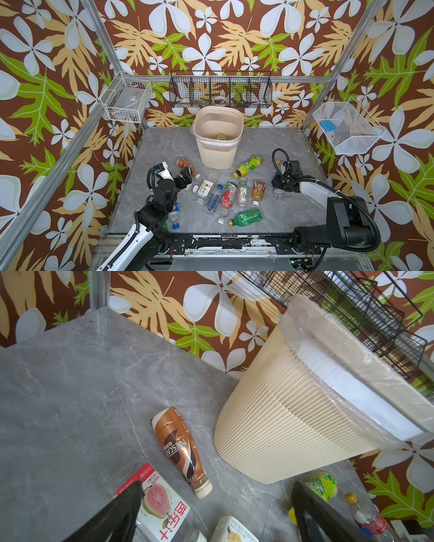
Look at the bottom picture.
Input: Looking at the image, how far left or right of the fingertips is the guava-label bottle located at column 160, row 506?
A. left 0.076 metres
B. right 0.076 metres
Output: A
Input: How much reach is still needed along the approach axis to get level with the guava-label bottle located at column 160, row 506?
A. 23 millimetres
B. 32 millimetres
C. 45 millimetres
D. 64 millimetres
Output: D
